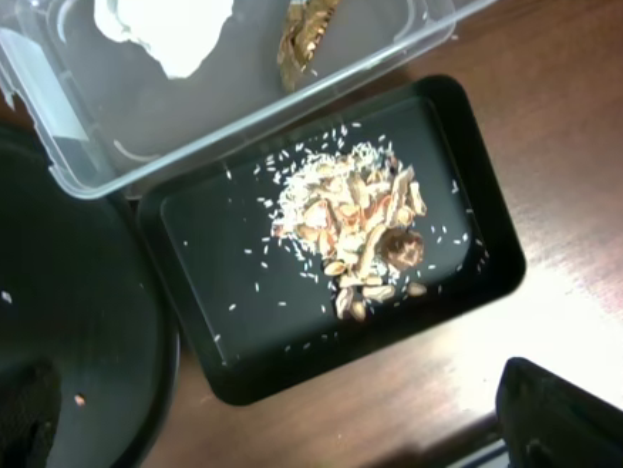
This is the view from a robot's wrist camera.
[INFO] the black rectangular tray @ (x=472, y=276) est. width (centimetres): 19.4
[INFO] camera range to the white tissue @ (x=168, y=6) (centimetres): 31.7
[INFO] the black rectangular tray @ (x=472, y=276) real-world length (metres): 0.276
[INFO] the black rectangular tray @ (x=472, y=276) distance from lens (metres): 0.403
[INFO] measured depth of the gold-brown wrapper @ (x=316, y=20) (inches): 14.0
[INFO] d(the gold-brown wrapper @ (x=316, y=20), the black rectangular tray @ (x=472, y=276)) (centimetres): 25.3
